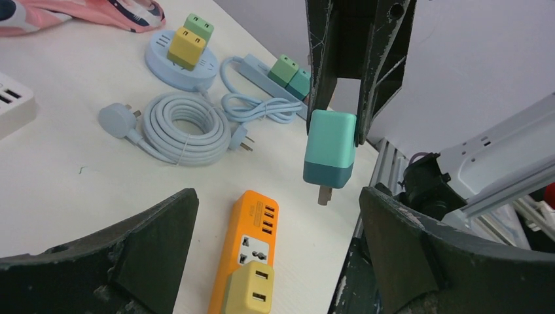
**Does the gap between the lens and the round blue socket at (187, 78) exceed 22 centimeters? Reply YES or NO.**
YES

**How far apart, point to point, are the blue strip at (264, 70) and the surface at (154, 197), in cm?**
around 33.2 centimeters

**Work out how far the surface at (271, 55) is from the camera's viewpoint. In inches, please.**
around 26.0 inches

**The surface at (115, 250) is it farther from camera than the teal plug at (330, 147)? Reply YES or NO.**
NO

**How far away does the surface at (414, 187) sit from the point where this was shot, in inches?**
around 16.6 inches

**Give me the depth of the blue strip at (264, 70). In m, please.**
around 0.540 meters

